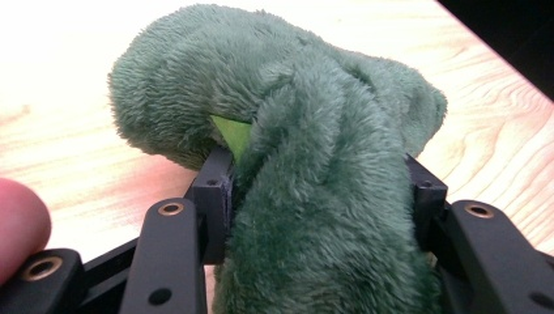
Prompt: Is there a plush toy in view? Yes or no?
Response: Yes.

Prompt: I want to know how far pixel column 51, row 143 is from the camera. Tell me briefly.
Response: I'd estimate 147 millimetres.

Prompt: What depth would a depth sensor at the camera report for pixel column 275, row 244? Tell me briefly.
Response: About 73 millimetres.

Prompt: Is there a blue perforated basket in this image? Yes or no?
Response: No.

